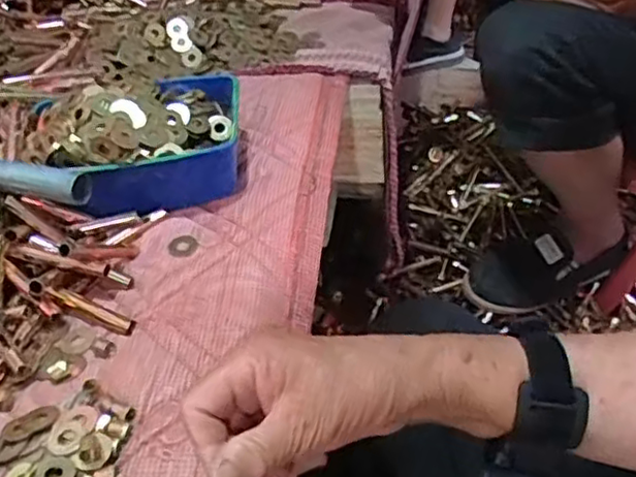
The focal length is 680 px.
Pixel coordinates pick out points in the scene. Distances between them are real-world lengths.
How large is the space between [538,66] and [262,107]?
306 mm

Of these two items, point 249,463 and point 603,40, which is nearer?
point 249,463

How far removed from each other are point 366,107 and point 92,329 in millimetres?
447

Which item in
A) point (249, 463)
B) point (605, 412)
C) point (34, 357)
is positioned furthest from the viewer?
point (34, 357)

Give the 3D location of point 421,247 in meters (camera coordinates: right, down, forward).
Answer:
(0.174, 0.015, 1.139)

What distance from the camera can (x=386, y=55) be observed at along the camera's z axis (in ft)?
2.835

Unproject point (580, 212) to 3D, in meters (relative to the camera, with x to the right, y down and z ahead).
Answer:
(0.360, -0.036, 0.931)

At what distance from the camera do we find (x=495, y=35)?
0.769 m

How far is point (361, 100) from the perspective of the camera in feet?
2.686

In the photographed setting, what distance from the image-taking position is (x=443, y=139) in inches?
48.43

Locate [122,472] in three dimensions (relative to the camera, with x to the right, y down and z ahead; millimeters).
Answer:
(-120, 144, 419)

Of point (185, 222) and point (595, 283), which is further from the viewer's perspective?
point (595, 283)

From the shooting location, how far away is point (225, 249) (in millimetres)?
568

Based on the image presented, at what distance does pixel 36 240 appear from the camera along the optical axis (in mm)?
540

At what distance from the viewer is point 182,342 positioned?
49.7 centimetres

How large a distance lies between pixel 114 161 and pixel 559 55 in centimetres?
48.7

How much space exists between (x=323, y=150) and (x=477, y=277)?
45.8 centimetres

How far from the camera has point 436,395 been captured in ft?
1.119

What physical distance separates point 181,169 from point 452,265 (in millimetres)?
641

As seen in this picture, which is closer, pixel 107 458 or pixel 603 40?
pixel 107 458

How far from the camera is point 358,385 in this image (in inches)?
13.20

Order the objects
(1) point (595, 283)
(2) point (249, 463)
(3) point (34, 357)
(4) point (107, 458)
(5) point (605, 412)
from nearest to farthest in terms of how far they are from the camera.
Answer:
(2) point (249, 463) → (5) point (605, 412) → (4) point (107, 458) → (3) point (34, 357) → (1) point (595, 283)

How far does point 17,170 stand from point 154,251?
0.123m
